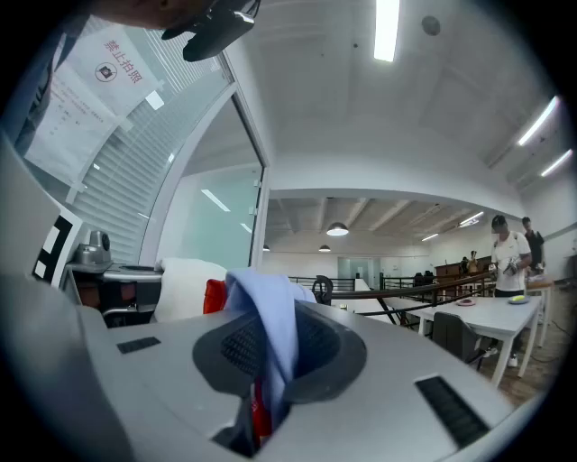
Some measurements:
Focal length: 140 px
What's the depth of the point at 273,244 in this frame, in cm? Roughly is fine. about 699 cm
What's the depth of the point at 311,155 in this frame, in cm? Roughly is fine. about 176 cm
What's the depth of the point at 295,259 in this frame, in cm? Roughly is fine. about 669 cm
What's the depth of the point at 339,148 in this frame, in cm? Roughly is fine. about 174 cm
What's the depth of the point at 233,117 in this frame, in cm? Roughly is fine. about 82 cm
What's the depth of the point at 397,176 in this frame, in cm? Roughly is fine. about 145 cm
